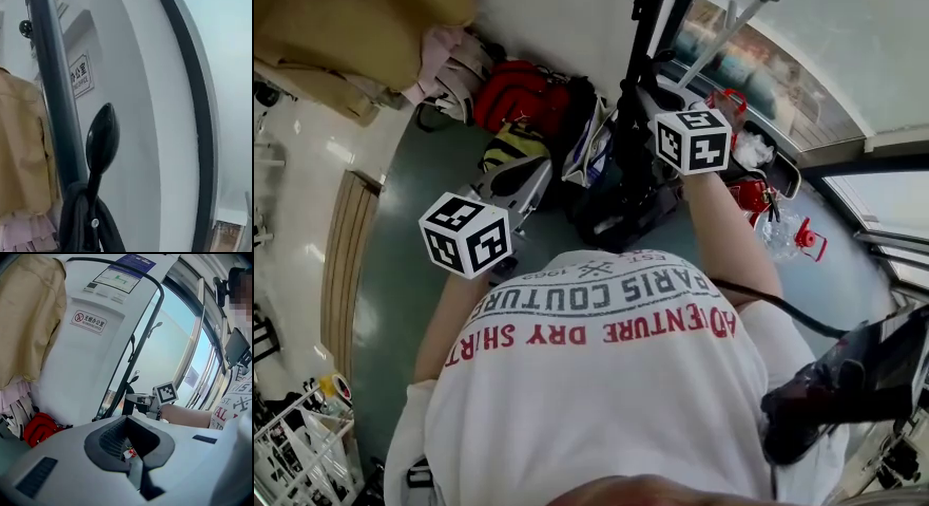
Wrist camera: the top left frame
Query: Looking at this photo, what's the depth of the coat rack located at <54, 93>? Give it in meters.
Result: About 0.117 m.
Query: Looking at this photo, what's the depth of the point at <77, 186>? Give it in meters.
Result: About 0.099 m.
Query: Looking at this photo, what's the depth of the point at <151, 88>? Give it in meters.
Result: About 0.313 m.
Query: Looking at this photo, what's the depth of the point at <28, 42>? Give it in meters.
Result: About 0.639 m.
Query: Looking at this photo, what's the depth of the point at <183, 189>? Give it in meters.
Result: About 0.385 m.
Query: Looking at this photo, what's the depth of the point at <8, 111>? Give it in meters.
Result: About 0.544 m.
